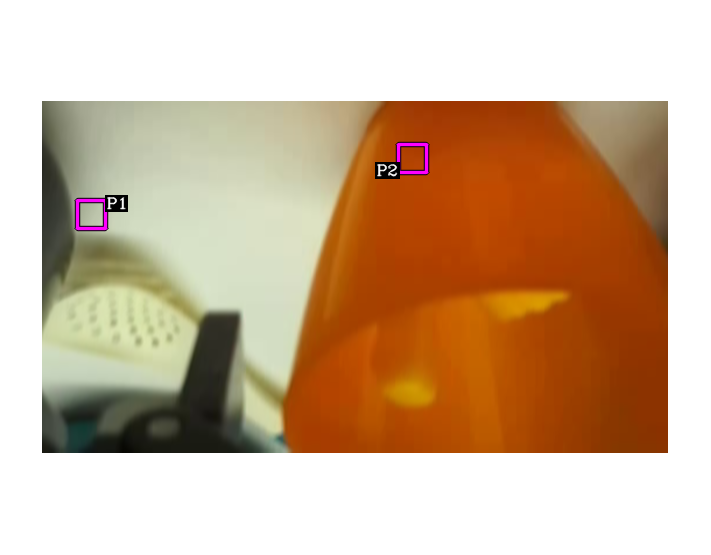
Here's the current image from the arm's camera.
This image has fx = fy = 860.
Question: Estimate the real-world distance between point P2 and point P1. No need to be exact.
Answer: 0.10 meters.

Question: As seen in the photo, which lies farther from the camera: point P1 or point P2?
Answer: Point P1.

